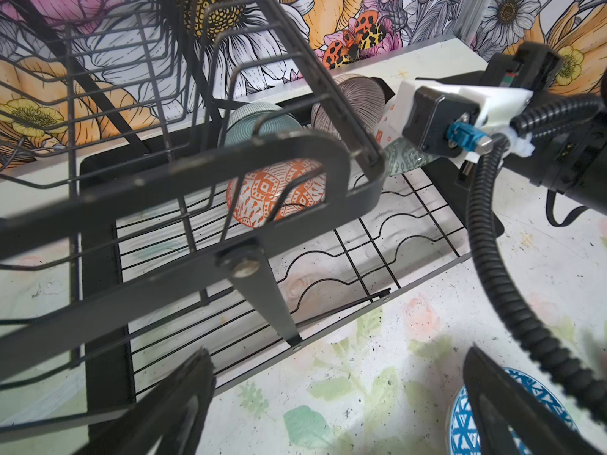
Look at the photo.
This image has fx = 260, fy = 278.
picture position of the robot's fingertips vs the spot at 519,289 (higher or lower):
Lower
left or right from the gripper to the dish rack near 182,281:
Left
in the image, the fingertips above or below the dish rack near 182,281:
Below
